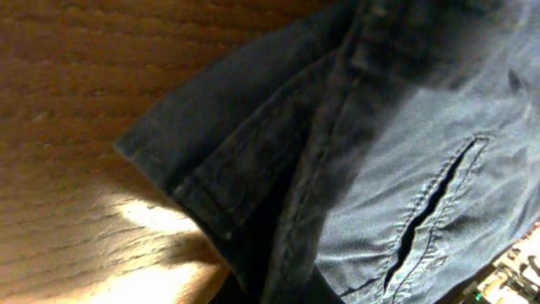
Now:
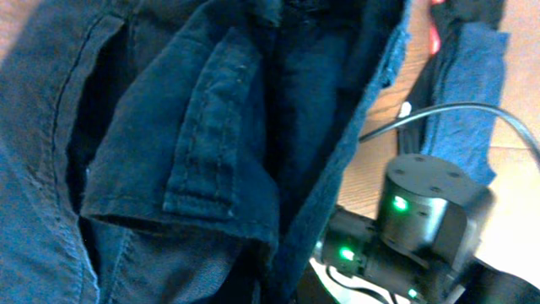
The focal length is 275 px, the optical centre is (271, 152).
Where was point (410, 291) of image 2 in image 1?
out of view
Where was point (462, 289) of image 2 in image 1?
out of view
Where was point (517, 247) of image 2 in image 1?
out of view
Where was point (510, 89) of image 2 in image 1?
out of view
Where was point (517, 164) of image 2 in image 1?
out of view
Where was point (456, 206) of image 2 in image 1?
out of view
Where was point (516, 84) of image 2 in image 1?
out of view
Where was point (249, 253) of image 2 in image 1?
on the gripper
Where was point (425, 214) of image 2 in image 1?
out of view
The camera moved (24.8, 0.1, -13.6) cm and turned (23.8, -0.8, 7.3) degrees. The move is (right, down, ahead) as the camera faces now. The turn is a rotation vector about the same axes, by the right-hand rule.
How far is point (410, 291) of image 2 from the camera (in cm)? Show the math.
In image 1: out of view, so can't triangulate
Estimated depth ~ 21.9 cm
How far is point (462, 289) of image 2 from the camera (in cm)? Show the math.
In image 1: out of view, so can't triangulate
Estimated depth ~ 20.9 cm
